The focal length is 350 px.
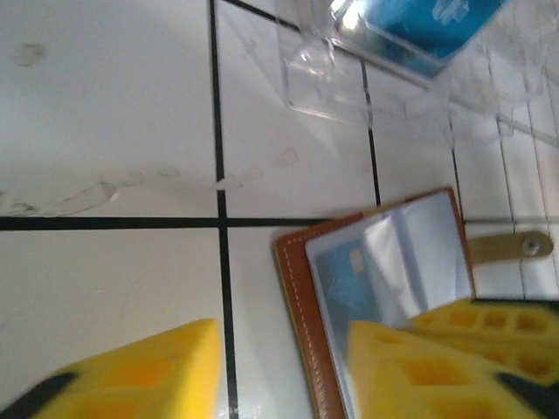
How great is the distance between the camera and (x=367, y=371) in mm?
76

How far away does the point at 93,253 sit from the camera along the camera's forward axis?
106mm

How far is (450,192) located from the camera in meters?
0.245

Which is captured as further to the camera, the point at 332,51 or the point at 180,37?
the point at 332,51

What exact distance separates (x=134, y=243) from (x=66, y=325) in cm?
3.0

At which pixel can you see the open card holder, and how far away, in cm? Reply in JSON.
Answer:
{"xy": [296, 288], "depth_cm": 14.8}

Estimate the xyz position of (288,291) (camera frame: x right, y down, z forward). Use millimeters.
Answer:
(5, 34, 147)

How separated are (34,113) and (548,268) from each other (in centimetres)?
44.3

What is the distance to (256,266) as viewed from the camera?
141 mm

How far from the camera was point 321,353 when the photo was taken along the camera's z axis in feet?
0.488

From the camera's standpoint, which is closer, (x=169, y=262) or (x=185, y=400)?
(x=185, y=400)

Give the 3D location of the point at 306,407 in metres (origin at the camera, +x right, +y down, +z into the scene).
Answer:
(0.012, 0.083, 0.146)

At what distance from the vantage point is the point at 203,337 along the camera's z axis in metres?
0.079

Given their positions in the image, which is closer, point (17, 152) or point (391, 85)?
point (17, 152)

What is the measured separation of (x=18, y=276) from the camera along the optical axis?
9.4 cm

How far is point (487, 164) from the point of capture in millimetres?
297

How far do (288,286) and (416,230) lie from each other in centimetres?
9.7

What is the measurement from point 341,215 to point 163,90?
0.329 feet
